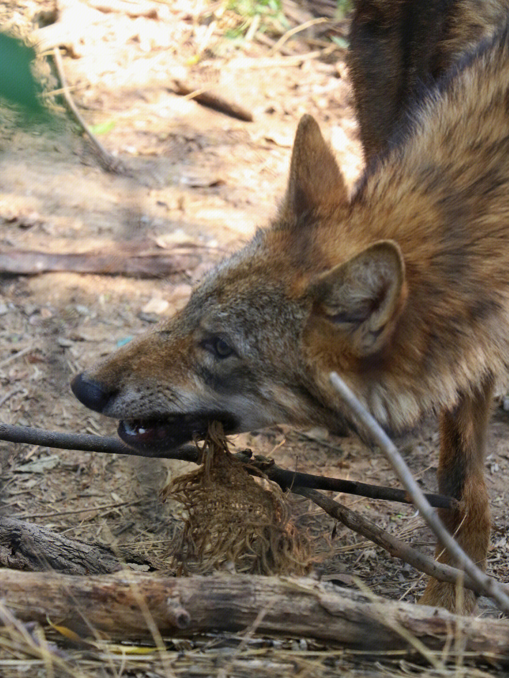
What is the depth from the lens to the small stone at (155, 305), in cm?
594.1
